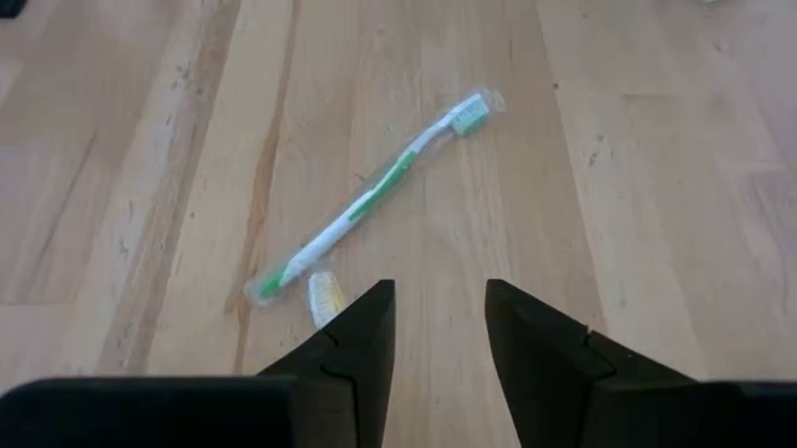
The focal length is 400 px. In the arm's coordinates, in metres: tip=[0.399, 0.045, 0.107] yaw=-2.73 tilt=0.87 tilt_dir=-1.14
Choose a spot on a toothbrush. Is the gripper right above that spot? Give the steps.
Toothbrush: at (463, 118)
Where the gripper would land: (426, 365)
Error right in the image ≈ 0.026 m
Error up in the image ≈ 0.149 m
Image right, in the arm's axes = (cos(yaw), sin(yaw)) = (cos(-2.73), sin(-2.73)) = (-0.916, -0.400)
Image up, in the arm's axes = (-sin(yaw), cos(yaw)) = (0.400, -0.916)
Move = error right × image right + error up × image up = 0.026 × (-0.916, -0.400) + 0.149 × (0.400, -0.916) = (0.036, -0.147) m
Goal = tip + move = (0.399, 0.045) + (0.036, -0.147) = (0.435, -0.102) m
Length of the move = √(0.036² + (-0.147)²) = 0.151 m
Lined up (within 0.02 m)? 0.151 ≥ 0.02, so no
